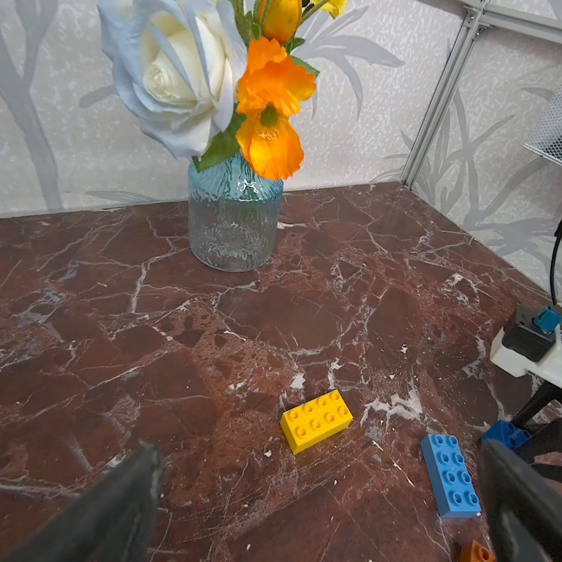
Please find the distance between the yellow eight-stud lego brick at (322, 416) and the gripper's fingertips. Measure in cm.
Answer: 22.6
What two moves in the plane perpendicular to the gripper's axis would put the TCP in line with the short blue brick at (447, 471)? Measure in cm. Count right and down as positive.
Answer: [12.1, 19.7]
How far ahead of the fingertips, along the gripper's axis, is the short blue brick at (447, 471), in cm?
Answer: 12.6
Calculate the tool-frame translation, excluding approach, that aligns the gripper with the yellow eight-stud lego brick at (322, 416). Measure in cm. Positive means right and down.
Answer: [0.3, 16.4]
